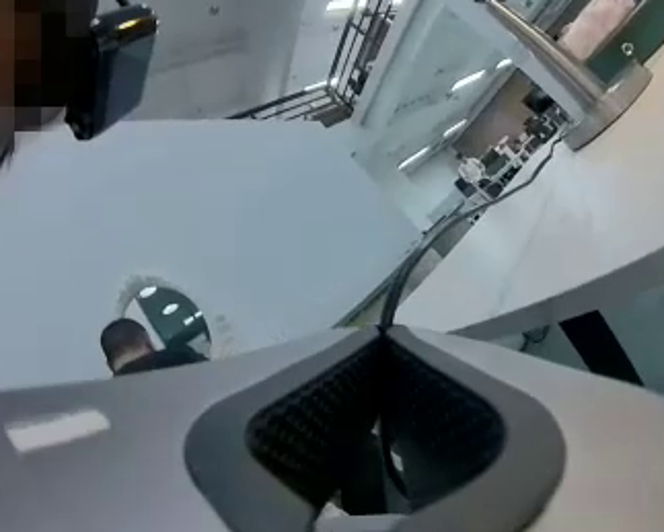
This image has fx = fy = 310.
* **camera-nearest of the surface at [387, 220] and the surface at [200, 114]:** the surface at [387, 220]
* **camera-to-surface at [249, 157] distance:** 2.1 meters
* **camera depth of the surface at [153, 204]:** 1.9 meters
* **the surface at [247, 253] camera depth:** 1.9 meters
